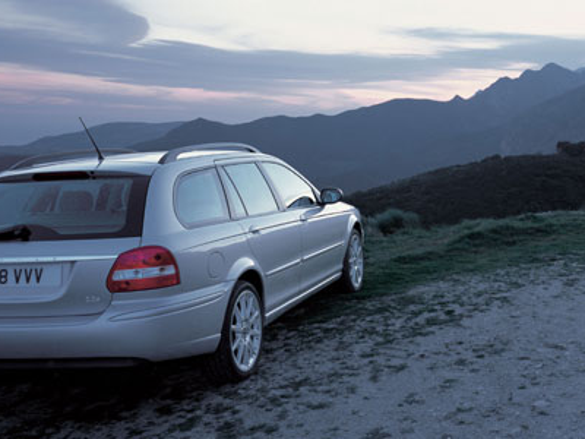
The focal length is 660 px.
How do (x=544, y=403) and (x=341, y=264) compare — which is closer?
(x=544, y=403)

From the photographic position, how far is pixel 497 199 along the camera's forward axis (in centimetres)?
3442

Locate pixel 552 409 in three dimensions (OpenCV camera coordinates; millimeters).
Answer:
(1406, 1026, 3512)

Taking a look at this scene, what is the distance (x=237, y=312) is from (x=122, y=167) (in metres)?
1.21

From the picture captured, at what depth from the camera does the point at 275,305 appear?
5.11 metres

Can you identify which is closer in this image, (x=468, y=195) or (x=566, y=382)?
(x=566, y=382)

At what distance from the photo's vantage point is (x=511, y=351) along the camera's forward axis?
4595 mm

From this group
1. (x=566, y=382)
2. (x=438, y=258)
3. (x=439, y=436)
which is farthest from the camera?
(x=438, y=258)

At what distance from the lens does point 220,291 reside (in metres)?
4.19

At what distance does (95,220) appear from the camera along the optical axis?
4094 mm

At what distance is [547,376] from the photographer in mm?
4033

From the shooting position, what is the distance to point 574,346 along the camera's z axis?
4.63 m

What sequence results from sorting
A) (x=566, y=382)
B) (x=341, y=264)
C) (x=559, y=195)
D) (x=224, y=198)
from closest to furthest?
(x=566, y=382)
(x=224, y=198)
(x=341, y=264)
(x=559, y=195)

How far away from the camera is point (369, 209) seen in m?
35.0

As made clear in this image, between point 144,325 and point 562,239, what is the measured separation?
8257 mm

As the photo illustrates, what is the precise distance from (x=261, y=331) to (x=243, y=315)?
0.29 metres

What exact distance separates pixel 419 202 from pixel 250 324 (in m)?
31.6

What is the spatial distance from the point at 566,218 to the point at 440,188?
26252 mm

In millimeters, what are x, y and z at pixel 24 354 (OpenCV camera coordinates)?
(-1483, 750, 3743)

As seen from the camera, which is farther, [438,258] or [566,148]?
[566,148]

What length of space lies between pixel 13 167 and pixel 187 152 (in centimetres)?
119

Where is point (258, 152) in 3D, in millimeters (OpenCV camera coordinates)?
(-301, -591, 5890)

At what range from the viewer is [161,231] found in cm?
390
